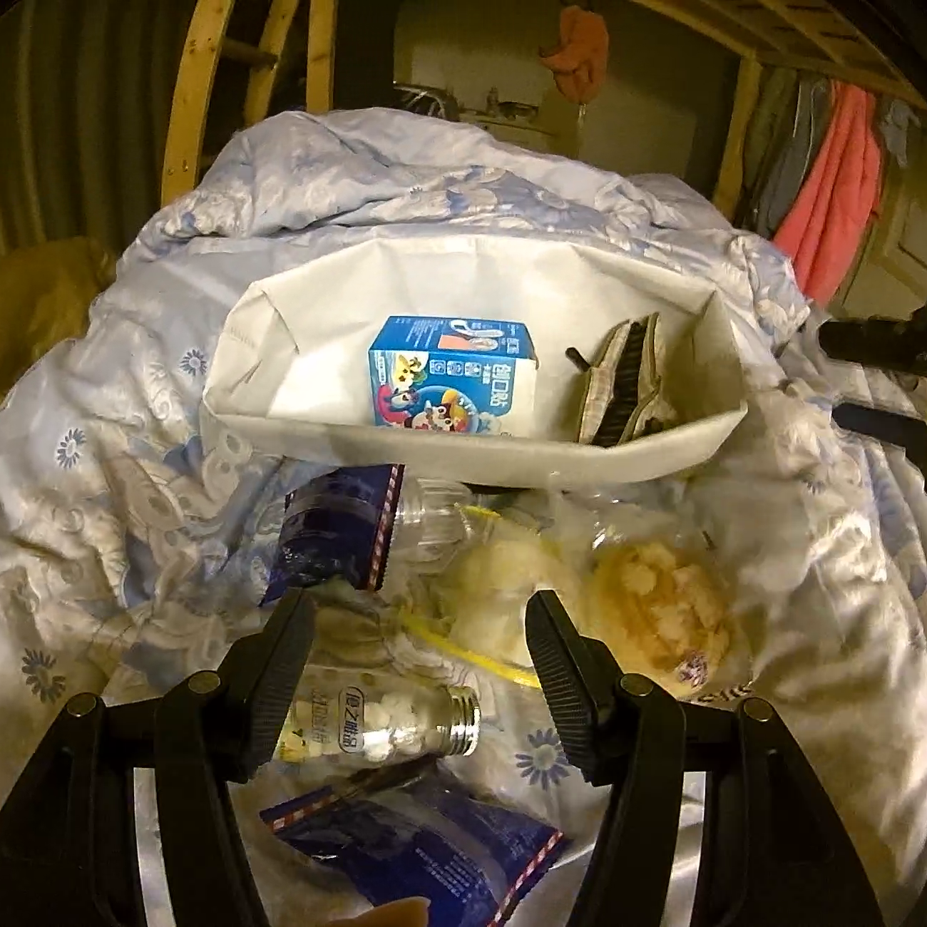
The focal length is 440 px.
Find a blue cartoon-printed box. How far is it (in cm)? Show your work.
Position in the image: (441, 374)
Opposite edges: (370, 371), (536, 379)
Size in pixels = sqrt((536 - 370)^2 + (379 - 371)^2) = 166 px
Actual size ≈ 10.1 cm
Depth = focal length * actual size / size in pixels = 440 * 10.1 / 166 = 26.8 cm
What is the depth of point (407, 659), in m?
0.185
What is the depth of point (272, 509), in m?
0.264
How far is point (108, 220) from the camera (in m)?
1.056
